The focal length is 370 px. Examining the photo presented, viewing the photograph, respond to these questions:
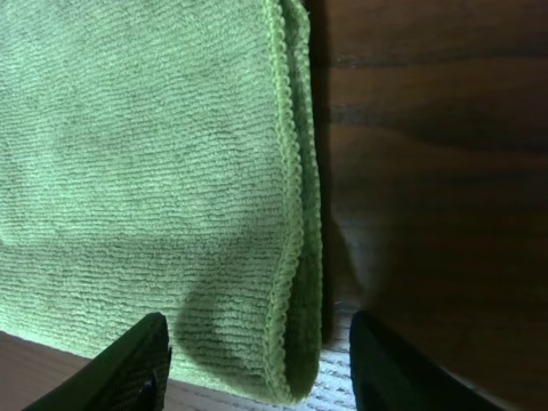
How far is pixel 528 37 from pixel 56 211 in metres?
0.157

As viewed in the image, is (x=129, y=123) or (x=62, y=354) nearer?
(x=129, y=123)

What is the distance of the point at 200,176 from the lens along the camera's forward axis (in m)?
0.110

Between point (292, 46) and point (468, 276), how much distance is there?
0.072m

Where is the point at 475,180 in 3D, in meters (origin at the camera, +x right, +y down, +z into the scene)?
(0.047, -0.006, 0.089)

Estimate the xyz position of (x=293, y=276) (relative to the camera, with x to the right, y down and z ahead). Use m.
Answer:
(0.005, 0.018, 0.093)

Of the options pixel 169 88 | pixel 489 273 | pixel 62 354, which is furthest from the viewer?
pixel 62 354

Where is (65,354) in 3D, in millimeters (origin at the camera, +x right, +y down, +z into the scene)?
(-96, 69, 166)

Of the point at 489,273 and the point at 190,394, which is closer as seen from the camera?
the point at 489,273

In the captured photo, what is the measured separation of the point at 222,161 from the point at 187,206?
0.061 ft

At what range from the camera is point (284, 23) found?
97 mm

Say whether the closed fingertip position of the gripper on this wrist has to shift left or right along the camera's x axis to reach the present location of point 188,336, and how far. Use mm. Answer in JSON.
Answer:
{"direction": "left", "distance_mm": 18}

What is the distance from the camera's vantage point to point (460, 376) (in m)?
0.094

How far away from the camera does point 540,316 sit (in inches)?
3.36

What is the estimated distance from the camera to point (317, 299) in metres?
0.098

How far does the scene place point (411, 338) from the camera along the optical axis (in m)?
0.098

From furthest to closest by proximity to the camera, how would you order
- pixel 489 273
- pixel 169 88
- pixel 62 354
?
pixel 62 354 → pixel 169 88 → pixel 489 273

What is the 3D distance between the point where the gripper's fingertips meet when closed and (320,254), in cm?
2.8

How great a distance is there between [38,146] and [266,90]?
0.340 feet

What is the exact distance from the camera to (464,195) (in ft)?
0.295

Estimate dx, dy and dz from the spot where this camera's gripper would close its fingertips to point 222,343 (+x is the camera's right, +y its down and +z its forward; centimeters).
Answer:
(-0.8, 0.1, 0.0)

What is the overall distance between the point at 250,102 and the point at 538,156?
0.069m

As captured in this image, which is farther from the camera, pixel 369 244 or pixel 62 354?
pixel 62 354

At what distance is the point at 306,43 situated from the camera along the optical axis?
9.8cm

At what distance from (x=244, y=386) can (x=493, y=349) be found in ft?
0.199

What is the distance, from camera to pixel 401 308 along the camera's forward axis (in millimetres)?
99

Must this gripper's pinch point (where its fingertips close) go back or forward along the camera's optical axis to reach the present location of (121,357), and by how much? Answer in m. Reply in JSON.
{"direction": "back", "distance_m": 0.027}
